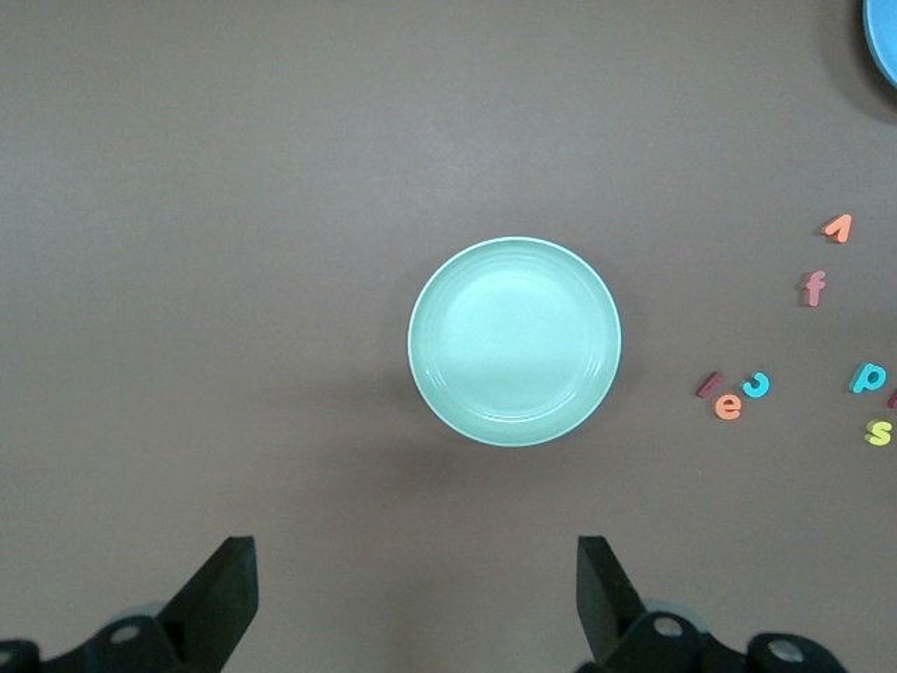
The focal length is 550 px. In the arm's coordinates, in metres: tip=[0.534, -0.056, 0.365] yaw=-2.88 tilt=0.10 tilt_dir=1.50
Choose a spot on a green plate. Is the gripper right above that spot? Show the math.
Green plate: at (515, 340)
Spot straight below the gripper: (454, 338)
Offset right in the picture ≈ 0.057 m
Offset up in the picture ≈ -0.003 m
Picture right, in the arm's axes = (cos(yaw), sin(yaw)) = (cos(-2.88), sin(-2.88)) = (-0.966, -0.259)
Picture up, in the arm's axes = (-sin(yaw), cos(yaw)) = (0.259, -0.966)
Move = offset right × picture right + offset up × picture up = 0.057 × (-0.966, -0.259) + (-0.003) × (0.259, -0.966) = (-0.056, -0.012) m
Target = tip + move = (0.534, -0.056) + (-0.056, -0.012) = (0.478, -0.068) m
Length of the move = √((-0.056)² + (-0.012)²) = 0.057 m
Lined up (within 0.02 m)? 0.057 ≥ 0.02, so no
